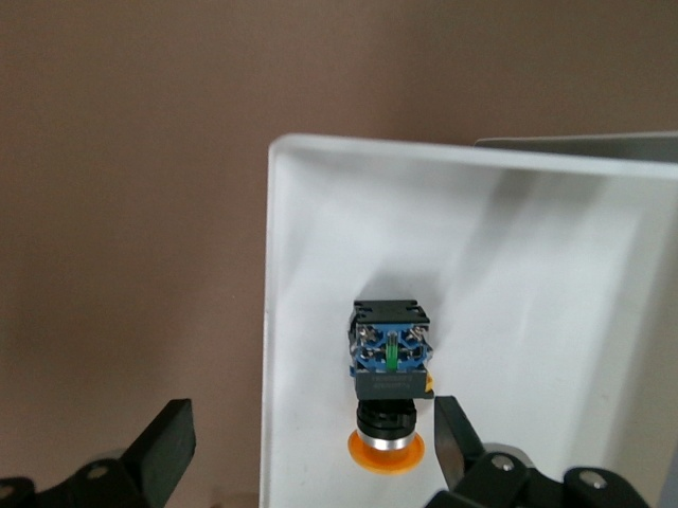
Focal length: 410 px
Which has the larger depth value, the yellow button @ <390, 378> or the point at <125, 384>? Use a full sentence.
Comparing the point at <125, 384> and the yellow button @ <390, 378>, the more distant object is the point at <125, 384>.

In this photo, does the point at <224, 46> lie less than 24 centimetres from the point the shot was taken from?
no

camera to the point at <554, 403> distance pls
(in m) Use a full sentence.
Measured from the camera, the point at <554, 403> is 0.239 metres away.

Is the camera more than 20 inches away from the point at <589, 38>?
no

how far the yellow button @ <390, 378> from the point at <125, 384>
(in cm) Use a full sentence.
The point at <125, 384> lies at a distance from the yellow button @ <390, 378> of about 37.8 centimetres.

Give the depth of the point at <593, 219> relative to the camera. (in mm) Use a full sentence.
The camera is separated from the point at <593, 219> by 204 millimetres.

